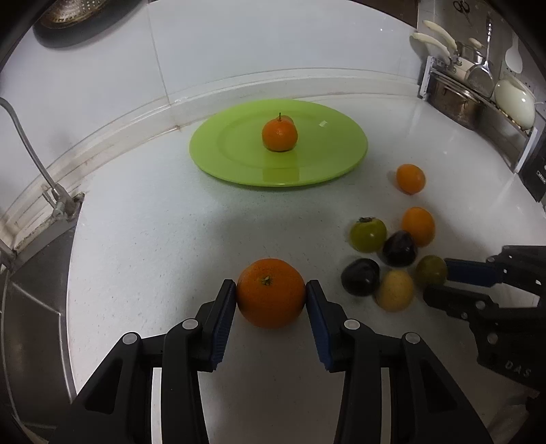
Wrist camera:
Query: Quick one: pixel (204, 252) or pixel (407, 76), which is farther out from the camera?
Result: pixel (407, 76)
Query: How far back from the lens is pixel (246, 134)? Use inches. Digits only.
Result: 10.1
Query: Depth of pixel (201, 330) from the viewer? Use inches. Digits only.
Result: 3.0
Query: please estimate depth for pixel (107, 207)
Use inches. Digits only.
Result: 8.1
